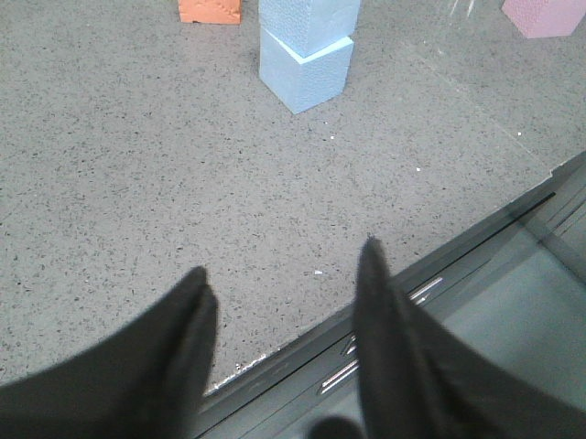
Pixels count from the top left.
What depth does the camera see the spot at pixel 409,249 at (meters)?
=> Roughly 0.346 m.
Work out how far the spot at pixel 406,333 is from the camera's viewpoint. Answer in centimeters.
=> 8.7 cm.
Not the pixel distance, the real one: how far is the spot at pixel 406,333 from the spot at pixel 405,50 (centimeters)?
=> Roughly 45.6 cm.
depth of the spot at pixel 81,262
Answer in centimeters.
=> Estimated at 31.3 cm.
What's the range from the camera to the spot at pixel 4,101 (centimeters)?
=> Estimated at 39.0 cm.
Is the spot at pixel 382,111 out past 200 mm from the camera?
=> Yes
